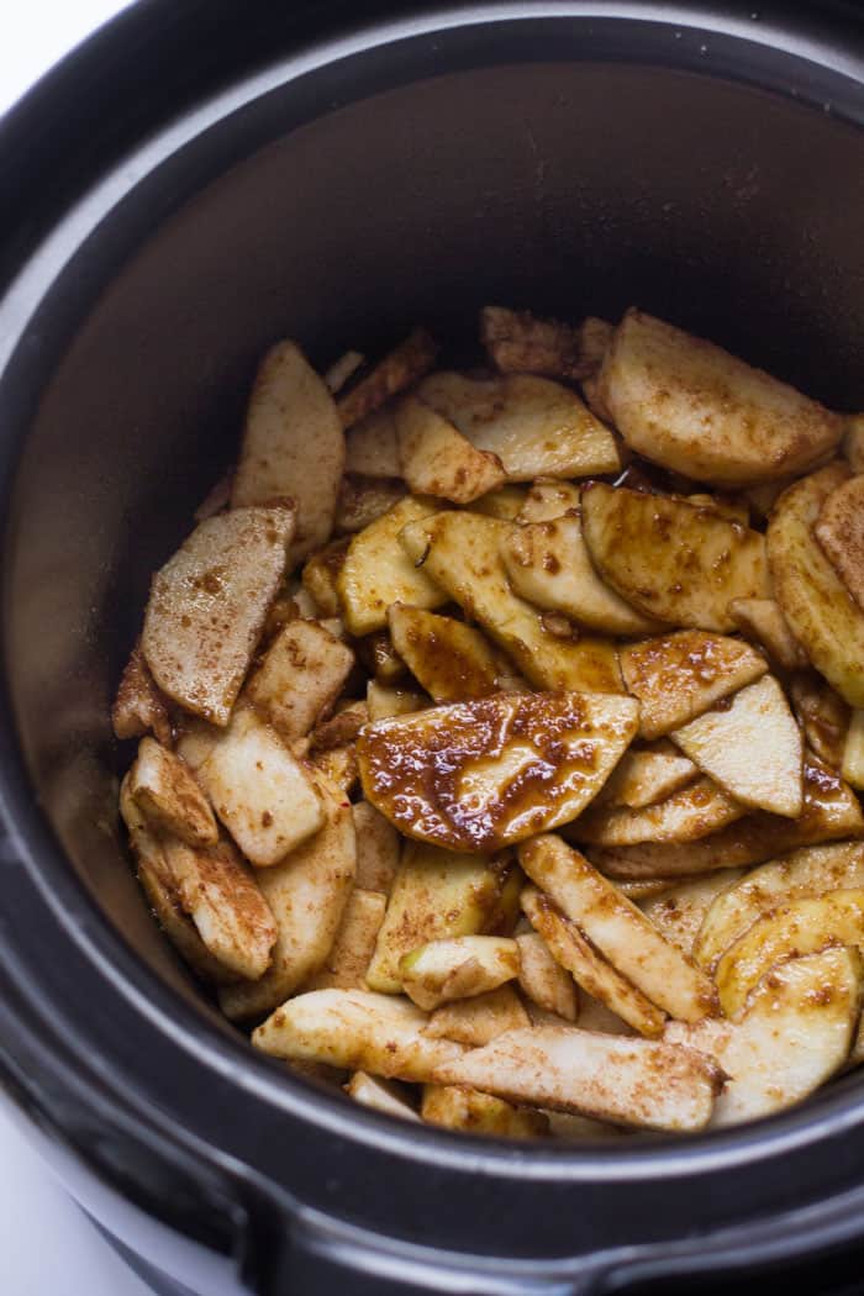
| the sliced apple located at (x=595, y=1076) actual length | 2.5 inches |
| true width of the sliced apple located at (x=595, y=1076) | 0.7 inches |
| measured depth of the sliced apple located at (x=595, y=1076) | 17.8 inches |
